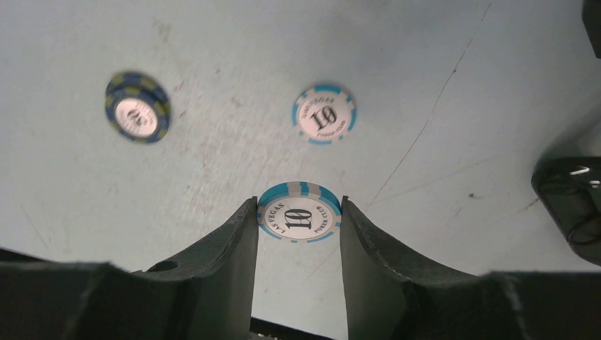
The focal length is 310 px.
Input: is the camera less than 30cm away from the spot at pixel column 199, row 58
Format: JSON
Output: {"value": true}
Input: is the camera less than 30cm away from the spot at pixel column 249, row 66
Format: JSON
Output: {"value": true}
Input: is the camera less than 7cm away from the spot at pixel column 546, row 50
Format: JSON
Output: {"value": false}
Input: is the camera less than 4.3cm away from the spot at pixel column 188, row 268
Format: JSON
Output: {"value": false}
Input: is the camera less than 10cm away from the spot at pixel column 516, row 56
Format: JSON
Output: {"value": false}
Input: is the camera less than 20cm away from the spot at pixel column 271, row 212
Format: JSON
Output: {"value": true}
